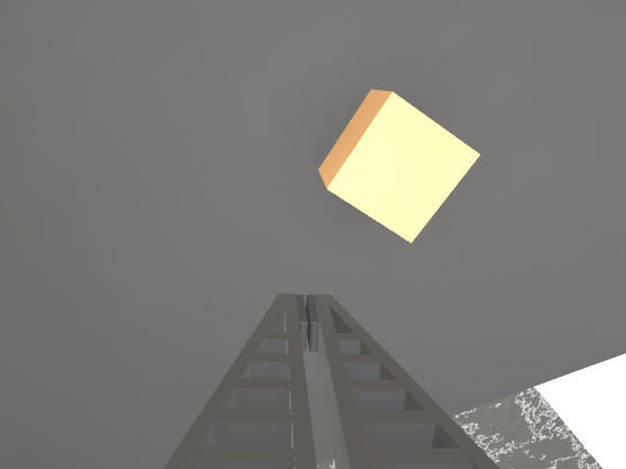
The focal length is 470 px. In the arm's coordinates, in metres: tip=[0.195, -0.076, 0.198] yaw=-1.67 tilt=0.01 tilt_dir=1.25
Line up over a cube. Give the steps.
Cube: at (396, 164)
Going straight down, the gripper lands at: (291, 196)
Error right in the picture ≈ 0.043 m
Error up in the picture ≈ 0.026 m
Picture right, in the arm's axes = (cos(yaw), sin(yaw)) = (cos(-1.67), sin(-1.67)) = (-0.099, -0.995)
Picture up, in the arm's axes = (-sin(yaw), cos(yaw)) = (0.995, -0.099)
Move = error right * picture right + error up * picture up = 0.043 * (-0.099, -0.995) + 0.026 * (0.995, -0.099) = (0.022, -0.045) m
Target = tip + move = (0.195, -0.076) + (0.022, -0.045) = (0.217, -0.121) m
Distance to move = sqrt(0.022^2 + (-0.045)^2) = 0.050 m
Already lined up (within 0.02 m)? 0.050 >= 0.02, so no
